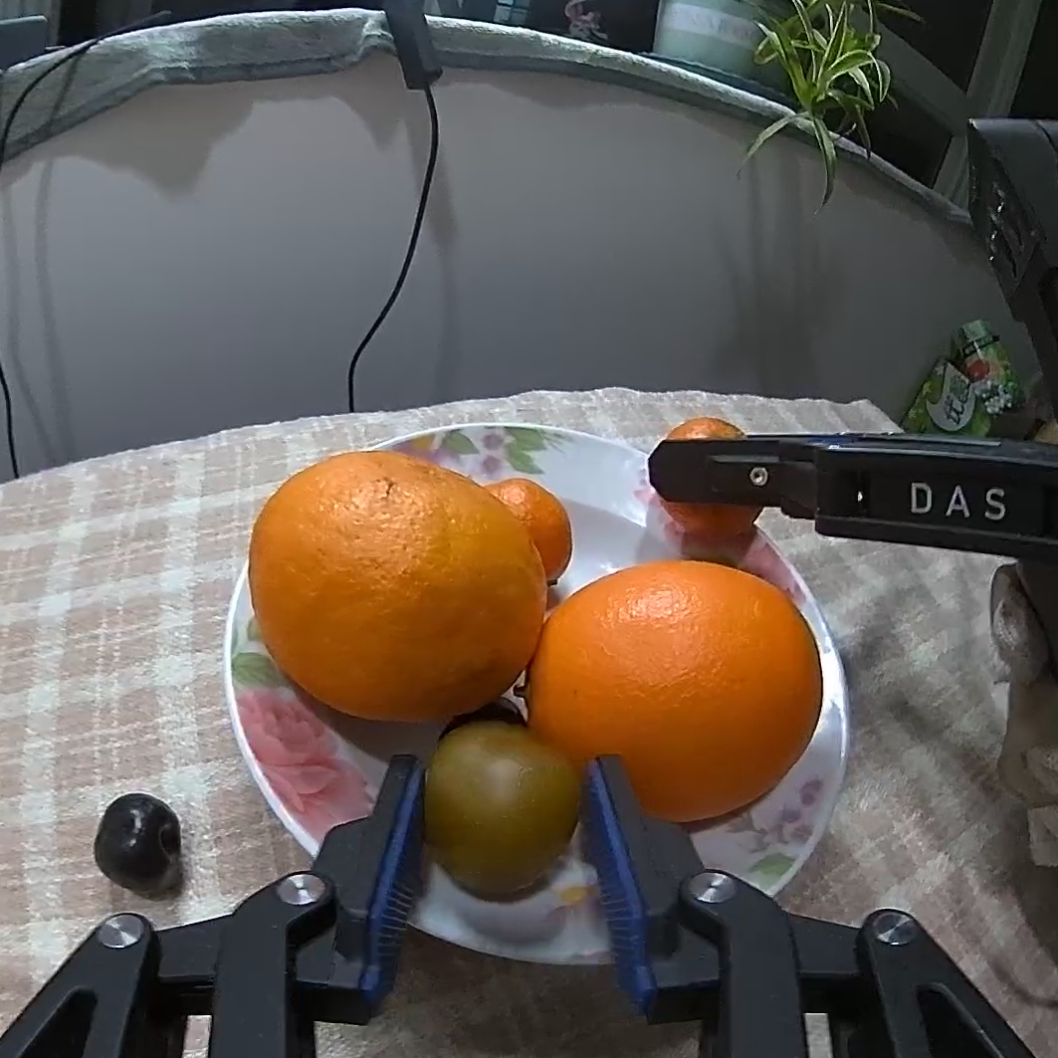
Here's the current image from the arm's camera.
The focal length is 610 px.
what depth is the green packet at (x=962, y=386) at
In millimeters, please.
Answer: 584 mm.
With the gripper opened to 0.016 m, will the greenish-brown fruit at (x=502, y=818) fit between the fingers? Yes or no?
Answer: No.
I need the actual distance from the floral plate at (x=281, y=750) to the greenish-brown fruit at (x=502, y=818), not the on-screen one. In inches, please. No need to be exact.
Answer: 2 in.
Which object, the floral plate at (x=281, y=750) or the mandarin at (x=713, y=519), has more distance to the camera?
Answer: The mandarin.
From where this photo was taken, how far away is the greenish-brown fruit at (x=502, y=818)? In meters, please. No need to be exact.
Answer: 0.11 m.
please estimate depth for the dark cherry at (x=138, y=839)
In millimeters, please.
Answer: 119 mm.
